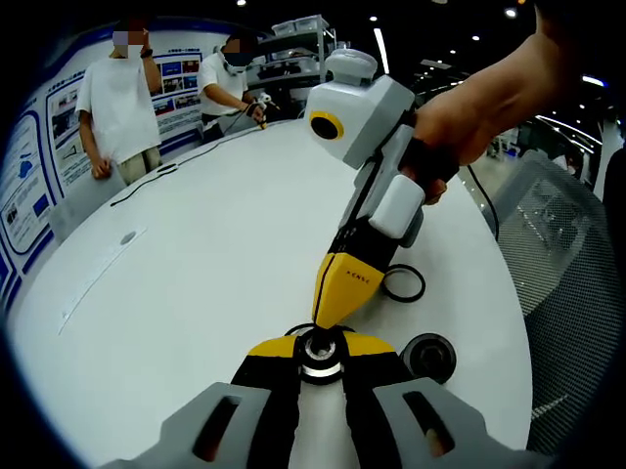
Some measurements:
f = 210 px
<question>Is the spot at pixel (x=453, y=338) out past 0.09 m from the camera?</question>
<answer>Yep</answer>
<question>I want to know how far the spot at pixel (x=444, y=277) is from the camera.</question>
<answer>Around 0.179 m</answer>
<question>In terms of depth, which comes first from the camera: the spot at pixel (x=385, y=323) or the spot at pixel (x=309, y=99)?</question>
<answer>The spot at pixel (x=309, y=99)</answer>
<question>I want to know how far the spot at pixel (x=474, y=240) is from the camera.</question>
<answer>Around 0.218 m</answer>
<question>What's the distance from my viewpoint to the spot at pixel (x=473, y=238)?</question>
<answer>Around 0.222 m</answer>
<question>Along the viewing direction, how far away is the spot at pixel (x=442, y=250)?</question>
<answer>Around 0.210 m</answer>
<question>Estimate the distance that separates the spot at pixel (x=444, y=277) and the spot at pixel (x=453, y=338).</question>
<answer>Around 0.068 m</answer>
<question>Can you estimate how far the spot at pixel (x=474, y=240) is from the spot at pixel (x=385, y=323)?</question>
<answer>Around 0.182 m</answer>
